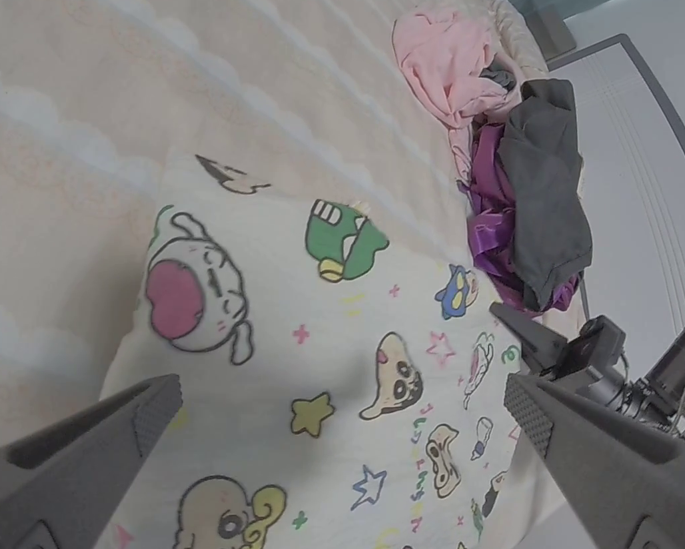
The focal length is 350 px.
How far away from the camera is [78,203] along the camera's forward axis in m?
0.108

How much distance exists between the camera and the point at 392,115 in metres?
0.285

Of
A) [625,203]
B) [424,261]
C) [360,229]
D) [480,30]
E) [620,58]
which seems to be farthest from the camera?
[620,58]

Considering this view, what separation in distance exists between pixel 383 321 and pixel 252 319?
0.244 feet

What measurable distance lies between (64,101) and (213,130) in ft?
0.232

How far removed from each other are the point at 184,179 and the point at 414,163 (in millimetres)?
223

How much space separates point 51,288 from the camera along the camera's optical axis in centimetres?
9.7

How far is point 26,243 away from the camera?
9.2cm

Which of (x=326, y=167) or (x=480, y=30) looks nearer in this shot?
(x=326, y=167)

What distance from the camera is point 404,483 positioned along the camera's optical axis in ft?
0.588

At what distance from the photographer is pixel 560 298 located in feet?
1.345

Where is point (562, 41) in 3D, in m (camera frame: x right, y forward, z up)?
(0.941, 1.093, 0.941)

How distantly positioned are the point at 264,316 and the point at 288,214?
43 millimetres

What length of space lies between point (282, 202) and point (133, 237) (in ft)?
0.204

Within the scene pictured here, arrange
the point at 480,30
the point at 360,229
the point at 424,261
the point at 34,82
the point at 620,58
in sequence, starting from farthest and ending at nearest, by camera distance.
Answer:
1. the point at 620,58
2. the point at 480,30
3. the point at 424,261
4. the point at 360,229
5. the point at 34,82

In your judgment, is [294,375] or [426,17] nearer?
[294,375]

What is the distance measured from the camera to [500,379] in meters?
0.273

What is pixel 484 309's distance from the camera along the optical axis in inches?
10.56

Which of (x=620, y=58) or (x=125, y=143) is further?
(x=620, y=58)

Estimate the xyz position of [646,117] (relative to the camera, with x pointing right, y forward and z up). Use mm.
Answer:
(990, 813, 464)

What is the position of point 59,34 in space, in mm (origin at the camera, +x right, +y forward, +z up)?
(-123, 99, 97)

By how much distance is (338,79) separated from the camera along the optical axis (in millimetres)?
237

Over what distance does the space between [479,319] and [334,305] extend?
0.152 meters
